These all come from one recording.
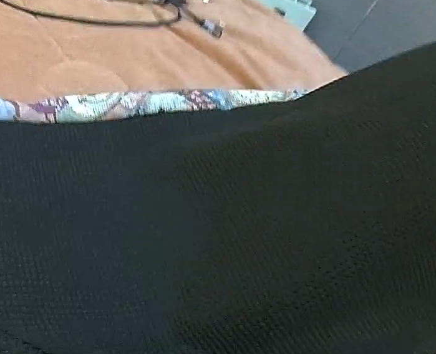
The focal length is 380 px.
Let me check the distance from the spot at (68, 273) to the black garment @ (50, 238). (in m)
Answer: roughly 0.016 metres
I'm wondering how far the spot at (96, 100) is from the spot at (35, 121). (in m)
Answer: Best guess: 0.041 metres.
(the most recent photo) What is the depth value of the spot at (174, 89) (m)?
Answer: I'd say 0.262 metres.
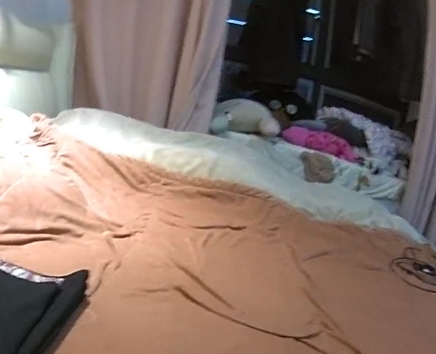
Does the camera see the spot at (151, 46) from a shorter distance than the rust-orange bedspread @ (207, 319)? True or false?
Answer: false
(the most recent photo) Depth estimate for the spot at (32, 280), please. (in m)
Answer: Approximately 0.502 metres.
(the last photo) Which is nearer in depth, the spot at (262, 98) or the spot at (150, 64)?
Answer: The spot at (150, 64) is nearer.
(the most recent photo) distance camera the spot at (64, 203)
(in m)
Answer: It's about 0.813 metres away.
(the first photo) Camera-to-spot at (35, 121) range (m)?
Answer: Roughly 0.174 metres.
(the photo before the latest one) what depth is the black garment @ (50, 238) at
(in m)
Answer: I'd say 0.130 metres.
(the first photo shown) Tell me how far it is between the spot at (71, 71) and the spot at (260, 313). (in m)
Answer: ~0.186 metres
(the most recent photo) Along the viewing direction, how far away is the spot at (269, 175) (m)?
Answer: About 1.429 metres from the camera.
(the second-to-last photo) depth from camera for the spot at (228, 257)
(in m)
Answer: 0.138 metres from the camera.
